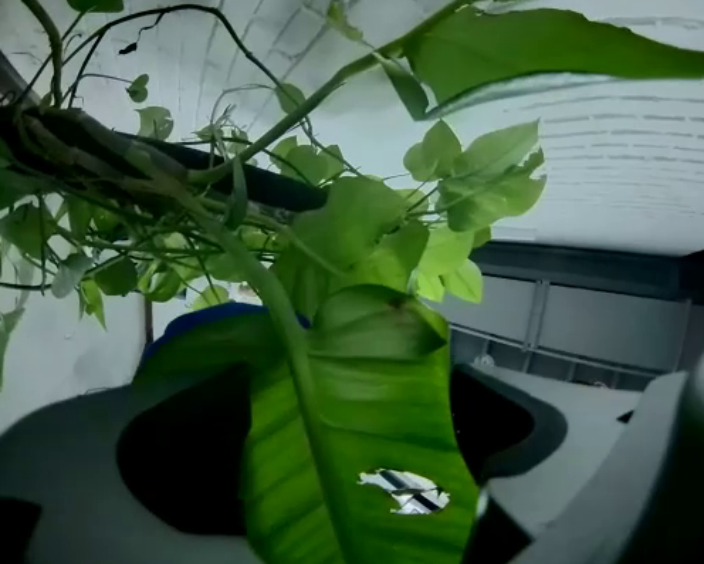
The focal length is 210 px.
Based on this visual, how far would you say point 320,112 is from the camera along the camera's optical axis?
1.704ft

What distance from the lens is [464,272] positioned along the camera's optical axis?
0.599m

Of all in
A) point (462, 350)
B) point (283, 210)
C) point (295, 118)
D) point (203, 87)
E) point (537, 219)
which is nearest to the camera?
point (295, 118)

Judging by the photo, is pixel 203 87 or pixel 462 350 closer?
pixel 203 87

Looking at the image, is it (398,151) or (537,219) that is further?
(537,219)

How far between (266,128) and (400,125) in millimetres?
472

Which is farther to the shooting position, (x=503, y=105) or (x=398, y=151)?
(x=398, y=151)

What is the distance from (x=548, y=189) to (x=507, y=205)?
80.7 centimetres

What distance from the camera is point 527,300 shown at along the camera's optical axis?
1.665 m

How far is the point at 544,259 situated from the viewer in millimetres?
1721

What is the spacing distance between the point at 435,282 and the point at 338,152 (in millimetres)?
474

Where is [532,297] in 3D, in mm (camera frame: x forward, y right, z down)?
(1629, 1667, 179)

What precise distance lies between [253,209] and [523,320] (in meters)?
2.275

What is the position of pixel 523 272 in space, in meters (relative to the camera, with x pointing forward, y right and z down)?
(1.877, 1.785, -0.070)

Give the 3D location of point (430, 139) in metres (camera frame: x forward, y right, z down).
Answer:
(0.402, 0.177, -0.317)

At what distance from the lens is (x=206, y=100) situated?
17.99 inches

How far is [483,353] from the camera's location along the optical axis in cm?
210.5

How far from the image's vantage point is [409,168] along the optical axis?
0.527 metres

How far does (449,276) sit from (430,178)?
11.83 inches

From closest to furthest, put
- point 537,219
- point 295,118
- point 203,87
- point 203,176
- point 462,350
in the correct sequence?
1. point 295,118
2. point 203,176
3. point 203,87
4. point 537,219
5. point 462,350

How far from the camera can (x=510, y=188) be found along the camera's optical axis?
0.264 m

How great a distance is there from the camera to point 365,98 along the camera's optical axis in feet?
1.441

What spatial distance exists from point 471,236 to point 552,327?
6.600 ft
